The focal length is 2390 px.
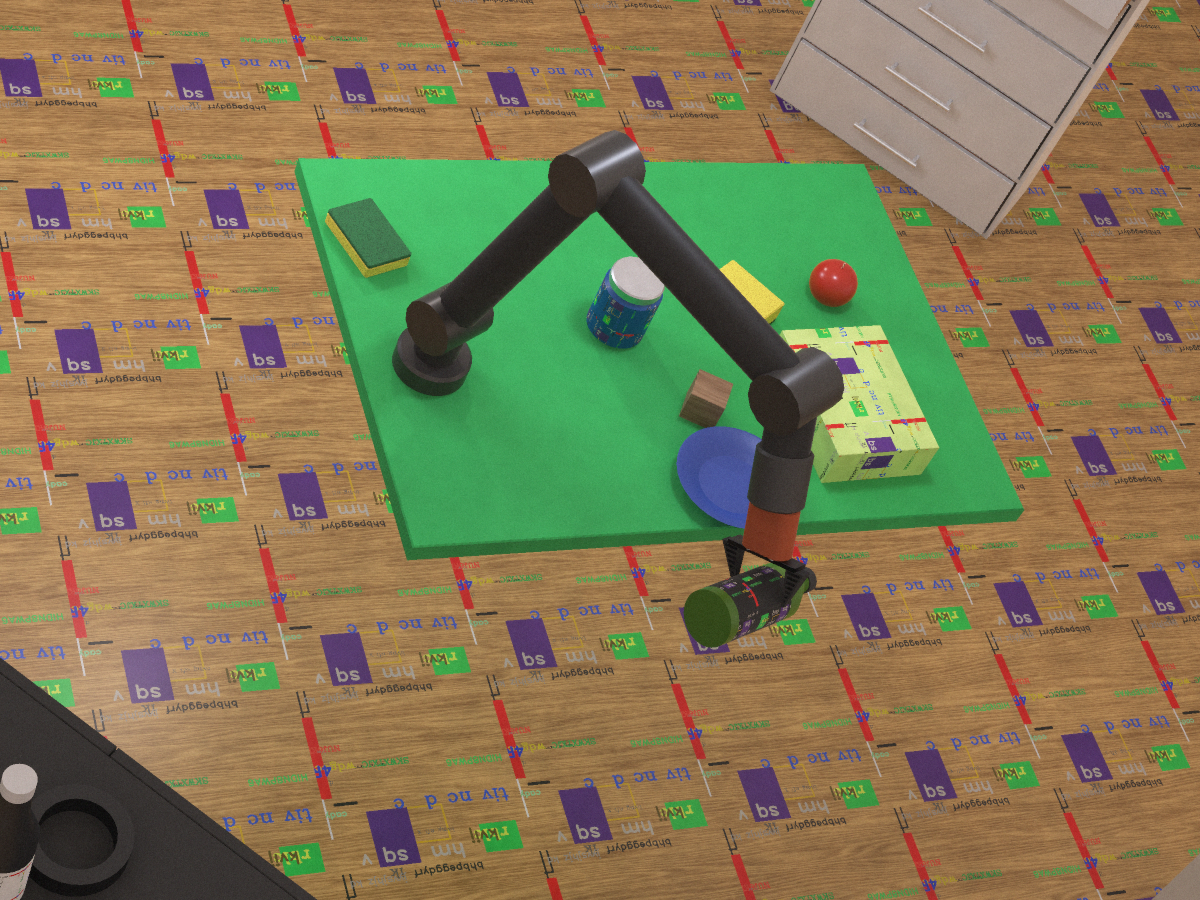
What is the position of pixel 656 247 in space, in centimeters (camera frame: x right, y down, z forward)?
(6.3, -22.4, 264.9)

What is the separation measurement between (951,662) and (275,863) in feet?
4.243

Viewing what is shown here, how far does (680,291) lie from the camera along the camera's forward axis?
2661mm

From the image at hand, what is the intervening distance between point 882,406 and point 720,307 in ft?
1.886

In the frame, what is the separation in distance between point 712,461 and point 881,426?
0.236m

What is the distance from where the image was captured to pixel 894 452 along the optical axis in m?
3.126

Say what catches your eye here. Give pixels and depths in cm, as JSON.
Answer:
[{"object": "sponge", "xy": [368, 237], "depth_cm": 310.9}, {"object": "bottle", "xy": [741, 605], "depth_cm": 270.7}]

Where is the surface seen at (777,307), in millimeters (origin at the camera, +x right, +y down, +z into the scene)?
(242, -194, 3253)

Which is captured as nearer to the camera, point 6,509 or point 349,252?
point 349,252

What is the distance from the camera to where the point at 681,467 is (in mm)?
3045

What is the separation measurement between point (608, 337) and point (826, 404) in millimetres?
531

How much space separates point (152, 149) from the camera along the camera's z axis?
4309mm

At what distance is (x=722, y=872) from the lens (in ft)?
12.300

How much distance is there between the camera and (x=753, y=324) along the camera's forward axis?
2.660 meters

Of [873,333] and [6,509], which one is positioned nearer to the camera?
[873,333]

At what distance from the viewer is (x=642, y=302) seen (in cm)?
309.2

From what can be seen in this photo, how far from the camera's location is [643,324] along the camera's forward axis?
3.131m

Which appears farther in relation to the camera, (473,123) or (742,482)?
(473,123)
